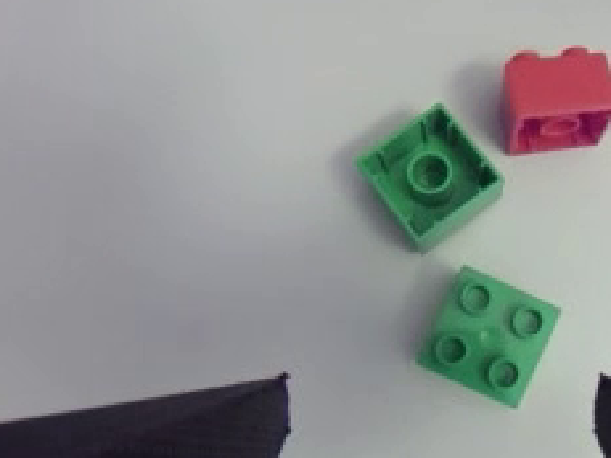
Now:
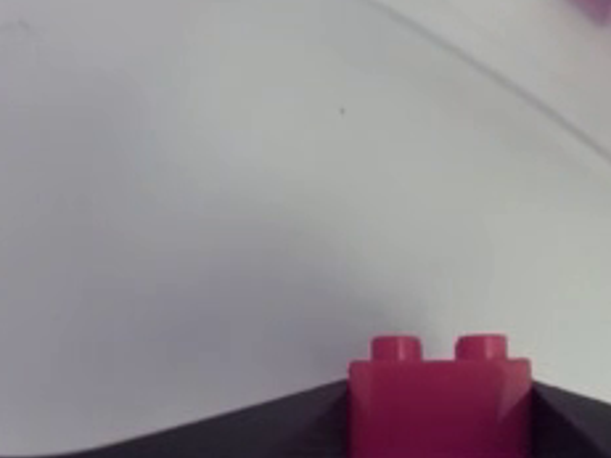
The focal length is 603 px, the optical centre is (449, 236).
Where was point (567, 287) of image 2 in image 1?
out of view
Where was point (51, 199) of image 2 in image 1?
[193, 26]
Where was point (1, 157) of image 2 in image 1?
[141, 4]
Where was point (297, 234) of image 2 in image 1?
[412, 26]
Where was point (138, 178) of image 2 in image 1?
[274, 1]
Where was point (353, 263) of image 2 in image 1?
[459, 43]
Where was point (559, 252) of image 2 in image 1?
out of view
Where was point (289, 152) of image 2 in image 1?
out of view
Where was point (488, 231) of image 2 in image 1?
[562, 19]
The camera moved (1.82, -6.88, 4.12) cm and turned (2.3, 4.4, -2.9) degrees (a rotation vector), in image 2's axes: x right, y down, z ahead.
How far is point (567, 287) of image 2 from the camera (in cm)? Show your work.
Match in image 1: out of view, so can't triangulate
Depth by eye ≈ 17.3 cm
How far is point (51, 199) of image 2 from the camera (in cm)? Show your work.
Match in image 1: (193, 26)
Lens distortion: too large to triangulate
Depth by eye ≈ 16.9 cm
